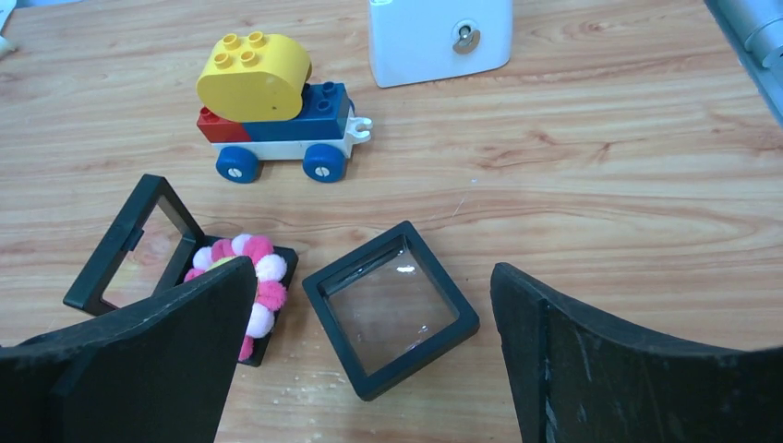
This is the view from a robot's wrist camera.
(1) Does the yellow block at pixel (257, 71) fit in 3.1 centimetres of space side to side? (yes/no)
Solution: No.
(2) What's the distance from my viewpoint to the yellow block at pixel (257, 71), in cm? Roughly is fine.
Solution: Roughly 21 centimetres from the viewpoint.
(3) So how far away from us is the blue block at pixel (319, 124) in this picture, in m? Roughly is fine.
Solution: Looks like 0.24 metres.
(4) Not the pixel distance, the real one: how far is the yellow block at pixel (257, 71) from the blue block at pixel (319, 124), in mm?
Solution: About 48 millimetres apart.
